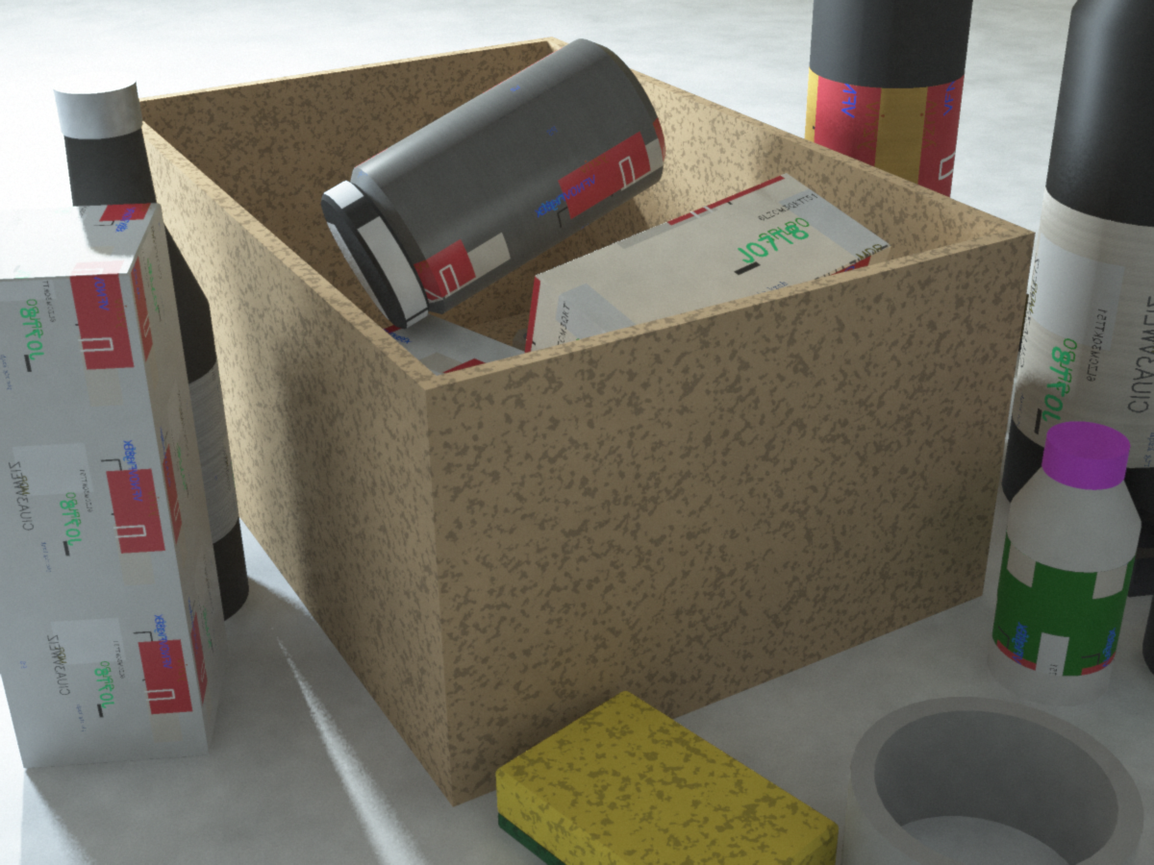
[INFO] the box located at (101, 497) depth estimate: 50.3 cm
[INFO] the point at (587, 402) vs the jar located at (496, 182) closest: The point at (587, 402)
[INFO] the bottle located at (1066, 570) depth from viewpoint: 55.2 cm
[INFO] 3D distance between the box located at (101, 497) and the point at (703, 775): 22.8 cm
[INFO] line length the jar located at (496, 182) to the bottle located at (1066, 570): 28.2 cm
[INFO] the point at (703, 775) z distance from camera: 50.9 cm
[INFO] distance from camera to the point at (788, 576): 57.7 cm
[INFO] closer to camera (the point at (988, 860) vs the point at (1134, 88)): The point at (988, 860)
